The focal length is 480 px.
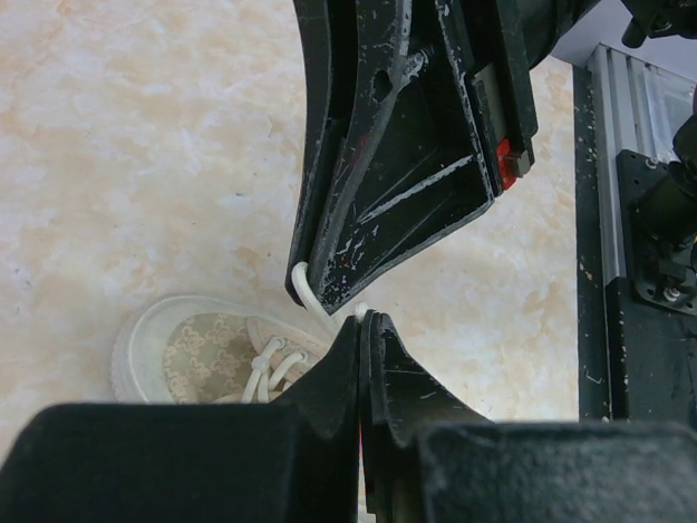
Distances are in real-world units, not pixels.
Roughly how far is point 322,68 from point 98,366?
0.788ft

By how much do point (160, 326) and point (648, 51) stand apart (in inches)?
28.27

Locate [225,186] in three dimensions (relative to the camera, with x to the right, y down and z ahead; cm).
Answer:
(-9.9, -6.1, 39.5)

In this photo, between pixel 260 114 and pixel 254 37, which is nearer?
pixel 260 114

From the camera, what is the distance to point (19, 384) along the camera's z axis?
0.951 ft

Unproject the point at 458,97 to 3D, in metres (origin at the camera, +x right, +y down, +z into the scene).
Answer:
(0.036, -0.053, 0.155)

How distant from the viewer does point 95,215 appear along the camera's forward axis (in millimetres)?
356

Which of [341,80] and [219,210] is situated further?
[219,210]

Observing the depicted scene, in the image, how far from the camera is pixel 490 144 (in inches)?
6.60

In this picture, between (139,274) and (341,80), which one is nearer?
(341,80)

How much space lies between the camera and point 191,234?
0.366m

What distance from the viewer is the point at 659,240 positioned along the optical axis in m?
0.450

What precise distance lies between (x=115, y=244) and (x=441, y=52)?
0.284m

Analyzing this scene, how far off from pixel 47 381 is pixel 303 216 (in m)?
0.220

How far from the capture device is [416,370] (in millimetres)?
100

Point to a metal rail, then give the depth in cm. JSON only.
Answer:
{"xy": [613, 219], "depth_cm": 47.4}

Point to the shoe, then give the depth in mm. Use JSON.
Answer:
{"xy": [181, 350], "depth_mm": 273}

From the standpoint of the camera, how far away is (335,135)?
0.171 m

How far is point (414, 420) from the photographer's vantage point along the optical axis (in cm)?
7.2
